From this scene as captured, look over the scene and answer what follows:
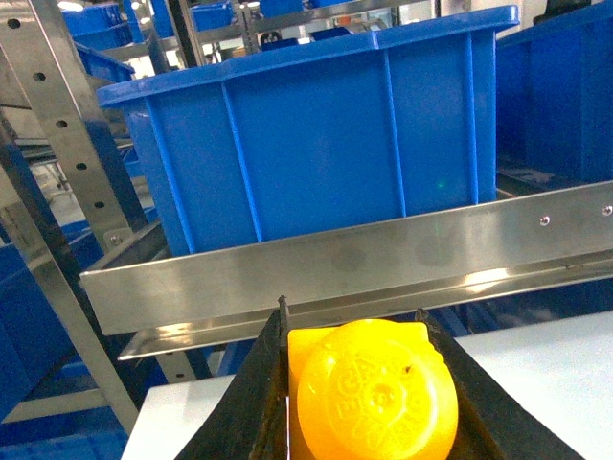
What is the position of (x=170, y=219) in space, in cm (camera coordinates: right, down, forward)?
(-13.1, -1.9, 35.4)

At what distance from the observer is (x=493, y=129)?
0.329 metres

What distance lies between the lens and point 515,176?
0.416 metres

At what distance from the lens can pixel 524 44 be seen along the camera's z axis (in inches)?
17.14

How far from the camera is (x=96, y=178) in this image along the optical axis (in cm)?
45.1

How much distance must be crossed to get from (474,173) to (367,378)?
0.313 meters

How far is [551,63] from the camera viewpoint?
1.300 ft

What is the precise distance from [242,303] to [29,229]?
29.4 centimetres

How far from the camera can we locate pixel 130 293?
36.9 centimetres

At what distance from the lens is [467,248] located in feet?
1.186

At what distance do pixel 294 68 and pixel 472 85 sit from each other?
14.6 cm

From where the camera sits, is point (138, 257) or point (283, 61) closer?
point (283, 61)

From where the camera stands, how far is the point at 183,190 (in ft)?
1.127

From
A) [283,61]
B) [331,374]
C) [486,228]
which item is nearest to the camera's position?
[331,374]

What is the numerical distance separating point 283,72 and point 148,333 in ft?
1.026

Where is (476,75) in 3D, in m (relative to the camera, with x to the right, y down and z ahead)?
(0.133, -0.136, 0.312)

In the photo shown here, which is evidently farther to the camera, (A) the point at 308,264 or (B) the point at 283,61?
(A) the point at 308,264
